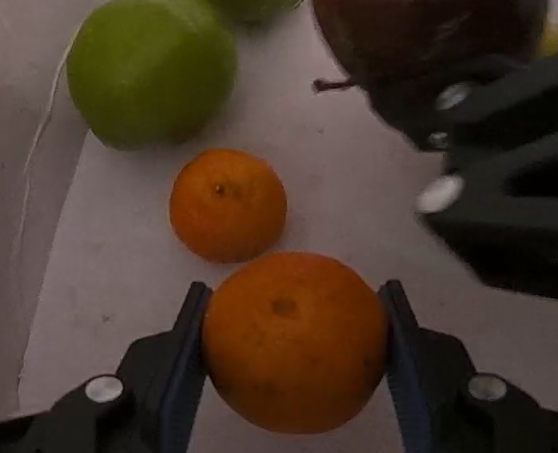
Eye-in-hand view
[request] i need the depth for the point at (146, 117)
A. 0.16 m B. 0.08 m
[reply] A
[request] i need the depth for the point at (441, 3)
A. 0.09 m B. 0.06 m C. 0.23 m D. 0.15 m
[reply] A
[request] i need the depth for the point at (75, 10)
A. 0.17 m B. 0.09 m
[reply] A
